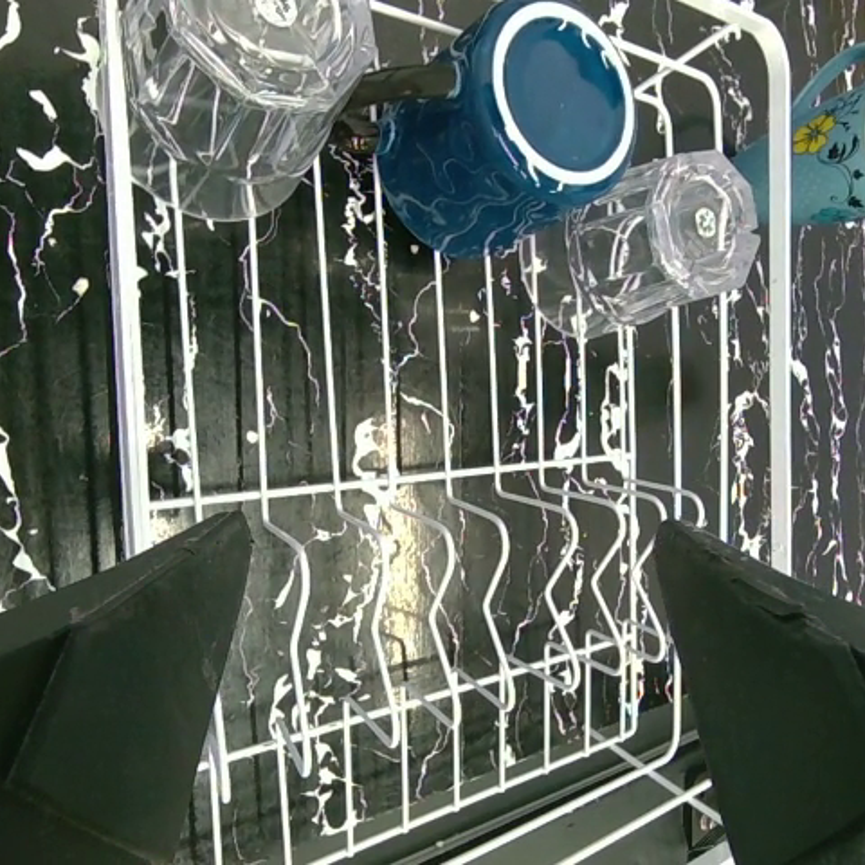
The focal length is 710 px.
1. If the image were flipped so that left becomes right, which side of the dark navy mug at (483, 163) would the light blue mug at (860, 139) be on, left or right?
left
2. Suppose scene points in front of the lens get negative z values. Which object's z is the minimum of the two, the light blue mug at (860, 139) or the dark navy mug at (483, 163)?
the light blue mug
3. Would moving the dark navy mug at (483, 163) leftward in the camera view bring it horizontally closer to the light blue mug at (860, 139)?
no
